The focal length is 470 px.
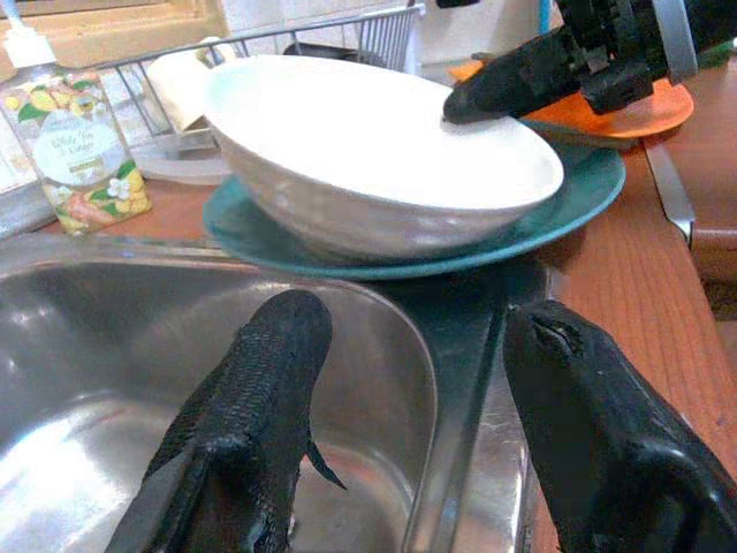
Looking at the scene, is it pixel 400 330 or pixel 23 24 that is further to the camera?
pixel 23 24

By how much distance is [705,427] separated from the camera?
0.15 meters

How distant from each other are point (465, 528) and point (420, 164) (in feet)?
0.66

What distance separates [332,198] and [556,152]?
184 millimetres

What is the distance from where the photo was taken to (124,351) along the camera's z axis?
369 millimetres

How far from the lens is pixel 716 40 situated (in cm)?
20.0

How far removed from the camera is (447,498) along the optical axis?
0.14 metres

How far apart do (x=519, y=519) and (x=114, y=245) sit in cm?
33.3

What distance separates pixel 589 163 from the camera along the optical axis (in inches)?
10.51

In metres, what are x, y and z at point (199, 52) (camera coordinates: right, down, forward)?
(-0.187, -0.244, 0.495)

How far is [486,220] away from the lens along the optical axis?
181 millimetres

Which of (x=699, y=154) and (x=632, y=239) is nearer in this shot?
(x=632, y=239)

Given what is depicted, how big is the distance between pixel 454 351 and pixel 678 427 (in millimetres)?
133

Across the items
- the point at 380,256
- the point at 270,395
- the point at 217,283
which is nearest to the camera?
the point at 270,395

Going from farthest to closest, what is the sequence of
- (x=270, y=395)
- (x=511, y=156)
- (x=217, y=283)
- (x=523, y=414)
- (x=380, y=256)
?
(x=217, y=283)
(x=511, y=156)
(x=380, y=256)
(x=523, y=414)
(x=270, y=395)

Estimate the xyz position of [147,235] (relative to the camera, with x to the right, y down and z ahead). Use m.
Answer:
(-0.179, -0.034, 0.368)

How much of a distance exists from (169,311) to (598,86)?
11.74 inches

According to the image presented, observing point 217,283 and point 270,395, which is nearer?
point 270,395

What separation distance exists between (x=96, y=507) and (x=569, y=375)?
1.239 feet

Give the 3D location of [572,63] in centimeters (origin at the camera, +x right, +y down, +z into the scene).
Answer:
(9.8, -10.5, 22.4)

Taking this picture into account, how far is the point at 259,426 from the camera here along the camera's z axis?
2.39 inches

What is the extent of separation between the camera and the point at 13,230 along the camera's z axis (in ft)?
1.32

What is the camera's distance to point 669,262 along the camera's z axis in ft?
0.76
